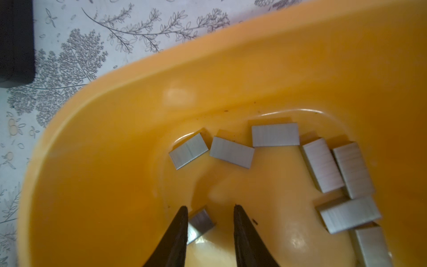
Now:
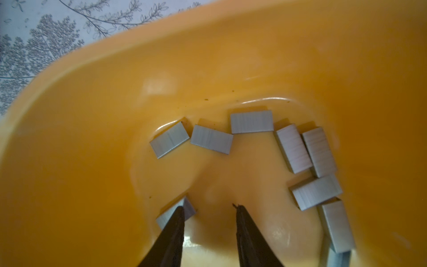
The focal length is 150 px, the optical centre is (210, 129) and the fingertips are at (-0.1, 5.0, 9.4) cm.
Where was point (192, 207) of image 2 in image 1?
[211, 220]
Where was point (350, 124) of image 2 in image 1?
[392, 142]
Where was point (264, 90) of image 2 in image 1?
[289, 101]
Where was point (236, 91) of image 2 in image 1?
[258, 102]
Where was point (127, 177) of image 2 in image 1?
[147, 187]
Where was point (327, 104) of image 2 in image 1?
[362, 118]
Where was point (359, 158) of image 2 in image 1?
[403, 182]
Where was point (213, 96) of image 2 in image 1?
[233, 107]
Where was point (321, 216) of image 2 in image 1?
[354, 242]
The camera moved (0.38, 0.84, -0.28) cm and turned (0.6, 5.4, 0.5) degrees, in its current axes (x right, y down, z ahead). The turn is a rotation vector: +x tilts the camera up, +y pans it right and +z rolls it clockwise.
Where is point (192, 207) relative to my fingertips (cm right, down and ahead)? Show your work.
In image 1: (211, 220)
Lens distortion: small, but non-square pixels can throw off triangulation
Estimated depth ≈ 10.0 cm
Right of the camera ≈ -1.2 cm
Down from the camera ≈ 4.9 cm
From the fingertips = (right, down, depth) − fingertips = (-1.2, 4.9, 10.0) − (-0.1, 5.0, 9.4) = (-1.1, -0.1, 0.6) cm
Between the fingers? maybe
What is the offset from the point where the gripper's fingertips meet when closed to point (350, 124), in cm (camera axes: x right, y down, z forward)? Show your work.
In image 1: (392, 142)
Lens distortion: small
Without the rotation = (392, 142) rotated by (-0.6, -5.4, -0.5) degrees = (361, 141)
Parallax in y = 141 − 124 = 17 px
Pixels from centre = 141 − 129 = 12 px
Depth = (focal length × move down − pixels from centre × move ahead) / parallax = (150 × 0.84 − 12 × (-0.28)) / 17 = (126 − (-3.36)) / 17 = 129.36 / 17 = 7.6 cm
Right of the camera = (x − centre x) × depth / focal length = (350 − 210) × 7.6 / 150 = 7.1 cm
Down from the camera = (y − centre y) × depth / focal length = (124 − 129) × 7.6 / 150 = -0.3 cm
From the fingertips = (right, down, depth) − fingertips = (7.1, -0.3, 7.6) − (-0.1, 5.0, 9.4) = (7.2, -5.3, -1.8) cm
Between the fingers? no
